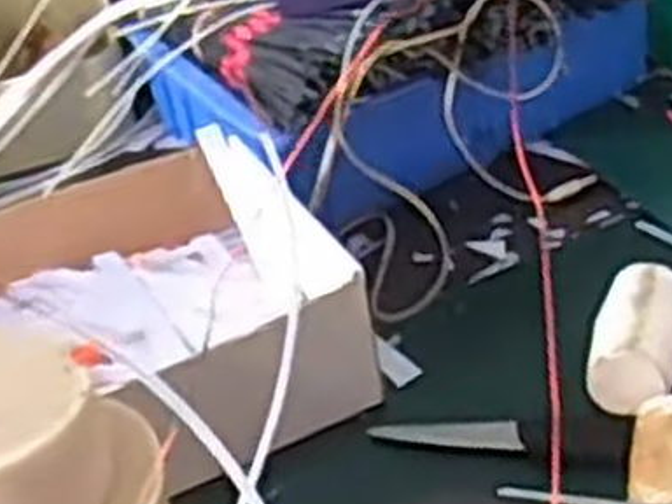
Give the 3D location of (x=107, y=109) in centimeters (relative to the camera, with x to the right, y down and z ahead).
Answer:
(-14.1, -9.0, 89.9)

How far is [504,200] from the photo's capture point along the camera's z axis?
84.1 cm

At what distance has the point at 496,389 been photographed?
69.9cm

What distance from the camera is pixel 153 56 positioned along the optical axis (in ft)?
2.923

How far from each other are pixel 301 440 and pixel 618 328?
166 mm

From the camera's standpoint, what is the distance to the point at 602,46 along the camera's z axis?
2.879ft

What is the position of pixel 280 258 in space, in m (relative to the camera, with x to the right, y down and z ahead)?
(-0.029, 0.003, 0.774)

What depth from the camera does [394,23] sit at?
2.584 ft

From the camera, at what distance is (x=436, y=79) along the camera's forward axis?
31.73 inches

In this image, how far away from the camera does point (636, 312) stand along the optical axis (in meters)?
0.670

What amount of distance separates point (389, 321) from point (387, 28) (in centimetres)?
16.6

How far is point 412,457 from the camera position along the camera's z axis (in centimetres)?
68.8

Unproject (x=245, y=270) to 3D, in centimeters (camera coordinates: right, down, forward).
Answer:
(-4.8, 1.0, 78.3)

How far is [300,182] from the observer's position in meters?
0.781

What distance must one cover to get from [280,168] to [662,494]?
295 mm
